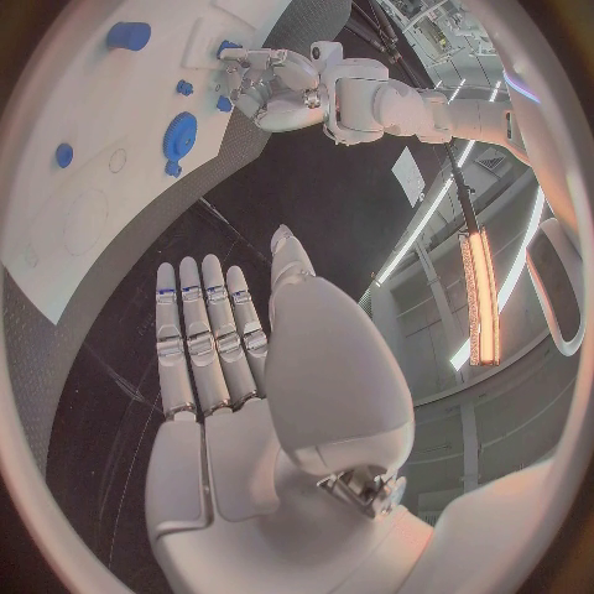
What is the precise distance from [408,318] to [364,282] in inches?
81.63

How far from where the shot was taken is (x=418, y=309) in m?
2.387

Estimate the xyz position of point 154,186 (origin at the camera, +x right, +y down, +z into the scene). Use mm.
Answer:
(-208, -134, 180)

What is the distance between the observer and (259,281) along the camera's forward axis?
1.047 meters

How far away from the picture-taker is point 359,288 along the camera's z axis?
123.1 centimetres

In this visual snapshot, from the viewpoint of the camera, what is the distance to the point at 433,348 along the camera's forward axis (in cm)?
207.9

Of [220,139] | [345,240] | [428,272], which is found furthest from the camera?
[428,272]

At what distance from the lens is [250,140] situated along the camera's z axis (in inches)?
17.56

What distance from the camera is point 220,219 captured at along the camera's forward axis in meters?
0.966

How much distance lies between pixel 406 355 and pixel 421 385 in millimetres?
526

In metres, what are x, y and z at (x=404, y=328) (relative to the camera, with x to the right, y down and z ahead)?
(2.050, 0.465, 2.618)

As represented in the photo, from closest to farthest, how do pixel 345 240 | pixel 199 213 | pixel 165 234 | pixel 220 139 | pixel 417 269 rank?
1. pixel 220 139
2. pixel 165 234
3. pixel 199 213
4. pixel 345 240
5. pixel 417 269

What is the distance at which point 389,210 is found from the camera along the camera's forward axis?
99.4 centimetres

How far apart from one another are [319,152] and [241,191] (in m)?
0.510

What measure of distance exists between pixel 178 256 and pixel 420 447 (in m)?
2.265

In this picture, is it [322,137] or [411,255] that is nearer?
[322,137]

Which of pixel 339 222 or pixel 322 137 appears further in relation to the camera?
pixel 339 222

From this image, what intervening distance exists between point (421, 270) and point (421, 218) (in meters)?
0.819

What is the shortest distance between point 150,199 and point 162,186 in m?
0.028

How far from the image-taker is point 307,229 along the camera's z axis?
1044 mm

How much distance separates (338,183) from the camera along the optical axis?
36.63 inches

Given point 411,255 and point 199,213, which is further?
point 411,255

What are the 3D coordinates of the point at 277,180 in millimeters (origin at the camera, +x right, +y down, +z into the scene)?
(-82, -564, 914)
